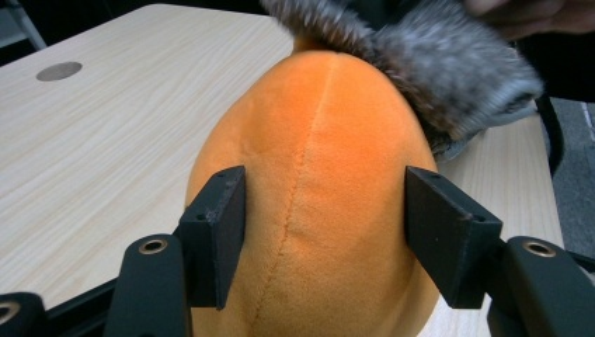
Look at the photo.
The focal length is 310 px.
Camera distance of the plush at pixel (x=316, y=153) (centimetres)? 8.6 centimetres
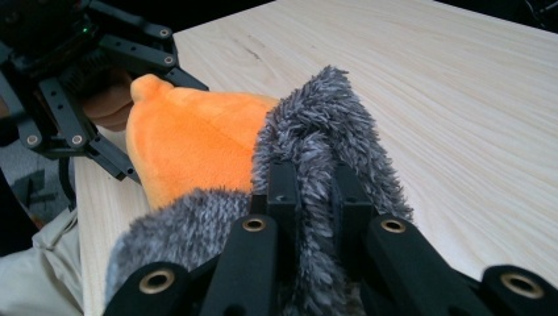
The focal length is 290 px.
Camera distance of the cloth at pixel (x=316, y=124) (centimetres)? 11.7 centimetres
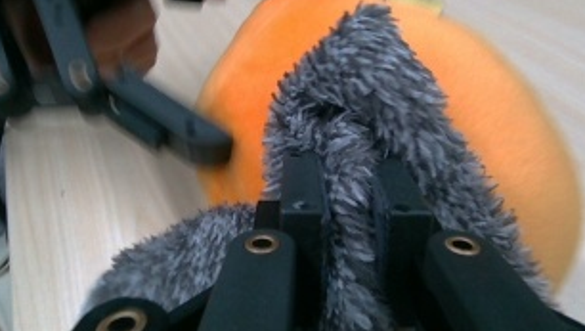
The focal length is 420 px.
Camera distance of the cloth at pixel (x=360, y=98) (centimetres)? 9.3 centimetres
